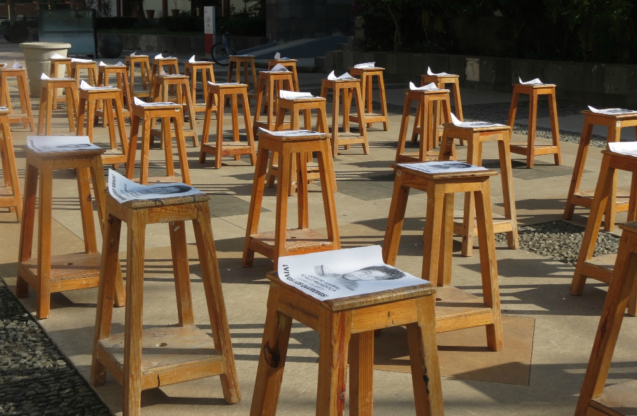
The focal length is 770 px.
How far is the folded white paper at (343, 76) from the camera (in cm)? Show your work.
Edge pixels: (327, 77), (353, 77)
True size ≈ 29.1 cm
Apparent size = 353 - 327 = 26 px
Distance from the camera = focal length * true size / apparent size = 770 * 29.1 / 26 = 861.8 cm
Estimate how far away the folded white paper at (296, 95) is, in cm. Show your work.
Edge pixels: (279, 93), (314, 96)
True size ≈ 29.6 cm
Apparent size = sqrt((314 - 279)^2 + (96 - 93)^2) = 35 px
Distance from the camera = focal length * true size / apparent size = 770 * 29.6 / 35 = 651.2 cm
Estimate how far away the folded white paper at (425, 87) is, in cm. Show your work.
Edge pixels: (409, 87), (439, 88)
True size ≈ 29.5 cm
Apparent size = sqrt((439 - 409)^2 + (88 - 87)^2) = 30 px
Distance from the camera = focal length * true size / apparent size = 770 * 29.5 / 30 = 757.2 cm
